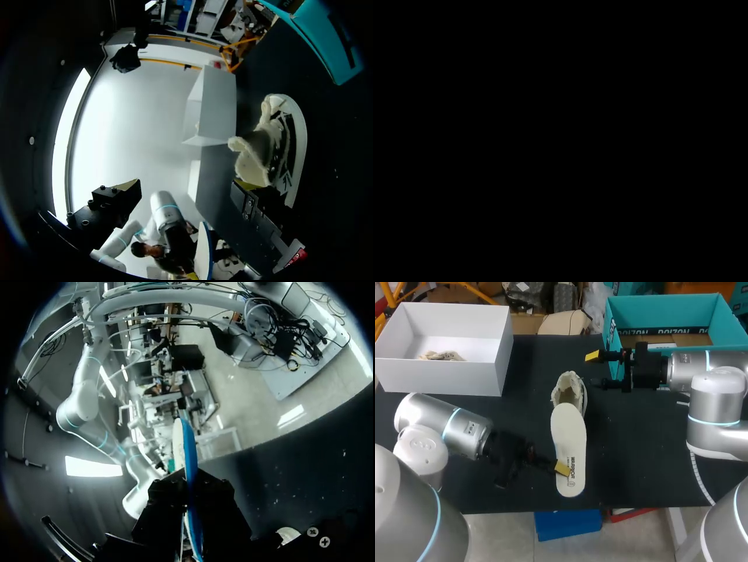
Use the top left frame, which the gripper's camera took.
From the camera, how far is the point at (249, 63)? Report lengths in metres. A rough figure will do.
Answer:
0.34 m
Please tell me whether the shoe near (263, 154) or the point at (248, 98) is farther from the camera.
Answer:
the point at (248, 98)
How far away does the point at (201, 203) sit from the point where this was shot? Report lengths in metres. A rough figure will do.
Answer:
0.62 m
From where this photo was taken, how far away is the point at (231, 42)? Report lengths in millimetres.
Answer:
1669 mm
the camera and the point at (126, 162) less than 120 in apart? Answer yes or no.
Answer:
yes
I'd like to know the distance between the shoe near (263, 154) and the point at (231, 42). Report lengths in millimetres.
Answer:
2482 mm
